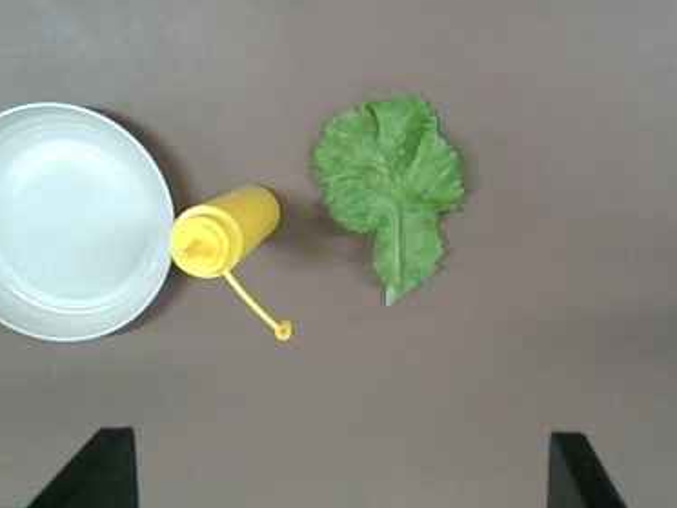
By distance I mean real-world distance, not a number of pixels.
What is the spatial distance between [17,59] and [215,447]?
0.373 m

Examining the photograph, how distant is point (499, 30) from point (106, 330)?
0.407 m

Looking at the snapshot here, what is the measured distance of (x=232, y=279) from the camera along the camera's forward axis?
473 mm

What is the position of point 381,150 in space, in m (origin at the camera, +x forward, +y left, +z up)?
(0.561, -0.035, 0.084)

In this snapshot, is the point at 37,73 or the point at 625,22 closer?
the point at 625,22

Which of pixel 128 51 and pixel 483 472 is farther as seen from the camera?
pixel 483 472

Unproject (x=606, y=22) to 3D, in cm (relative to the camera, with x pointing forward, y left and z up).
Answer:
(53.4, -21.5, 18.5)

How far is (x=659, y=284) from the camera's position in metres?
0.575

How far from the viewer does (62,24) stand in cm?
58.4

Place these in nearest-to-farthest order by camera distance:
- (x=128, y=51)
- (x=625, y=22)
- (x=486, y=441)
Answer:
(x=625, y=22)
(x=128, y=51)
(x=486, y=441)

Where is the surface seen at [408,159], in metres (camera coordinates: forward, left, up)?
(0.560, -0.057, 0.076)

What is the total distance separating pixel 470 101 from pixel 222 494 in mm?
411

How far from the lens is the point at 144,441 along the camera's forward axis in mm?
658

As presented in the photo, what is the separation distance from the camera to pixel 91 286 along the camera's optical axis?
0.623 m

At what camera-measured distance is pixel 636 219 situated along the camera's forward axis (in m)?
0.565

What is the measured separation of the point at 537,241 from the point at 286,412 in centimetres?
26.4

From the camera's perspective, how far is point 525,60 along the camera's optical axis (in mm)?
548

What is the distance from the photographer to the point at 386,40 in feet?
1.829

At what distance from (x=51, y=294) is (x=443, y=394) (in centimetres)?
34.8

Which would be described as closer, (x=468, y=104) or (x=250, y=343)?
(x=468, y=104)

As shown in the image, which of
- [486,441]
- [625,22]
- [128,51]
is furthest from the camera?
[486,441]

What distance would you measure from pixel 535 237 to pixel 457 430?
0.183 metres

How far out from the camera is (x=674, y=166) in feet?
1.812
